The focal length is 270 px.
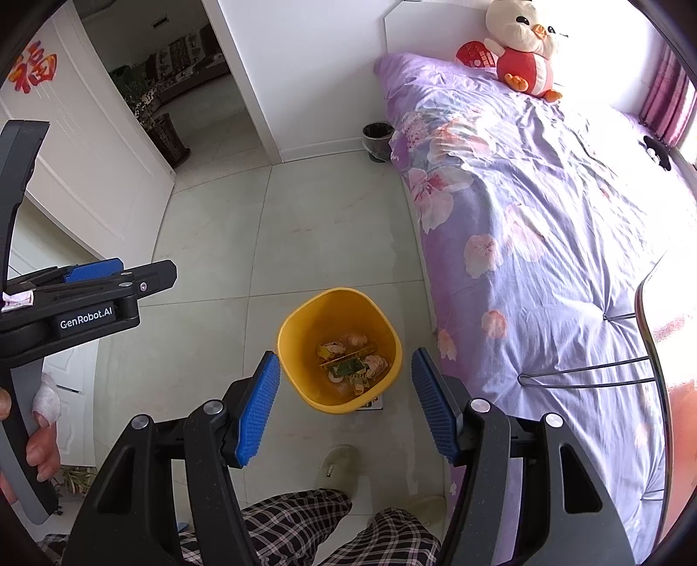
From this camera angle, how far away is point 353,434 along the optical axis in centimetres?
73.9

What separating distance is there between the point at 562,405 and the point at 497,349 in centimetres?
15.6

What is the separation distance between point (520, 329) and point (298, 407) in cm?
69.9

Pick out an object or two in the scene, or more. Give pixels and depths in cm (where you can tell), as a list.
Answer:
- trash (353, 364): 63.1 cm
- red door character (35, 70)

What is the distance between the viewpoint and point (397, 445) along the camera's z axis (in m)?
0.706

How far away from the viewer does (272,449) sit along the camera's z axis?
739mm

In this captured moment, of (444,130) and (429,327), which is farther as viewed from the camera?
(429,327)

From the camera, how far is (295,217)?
1.135m

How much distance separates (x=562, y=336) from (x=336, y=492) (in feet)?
2.171

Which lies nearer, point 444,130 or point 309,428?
point 444,130

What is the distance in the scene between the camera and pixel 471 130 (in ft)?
1.711

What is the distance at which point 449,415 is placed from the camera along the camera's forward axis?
0.076 m

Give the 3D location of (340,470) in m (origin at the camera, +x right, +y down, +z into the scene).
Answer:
(-0.023, 0.532, 0.648)

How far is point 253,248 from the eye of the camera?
1093 millimetres

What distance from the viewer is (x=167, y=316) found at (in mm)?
1011

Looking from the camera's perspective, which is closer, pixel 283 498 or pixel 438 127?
pixel 283 498

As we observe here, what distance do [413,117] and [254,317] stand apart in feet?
2.783

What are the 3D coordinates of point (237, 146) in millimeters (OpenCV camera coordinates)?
(-739, -940, 1498)
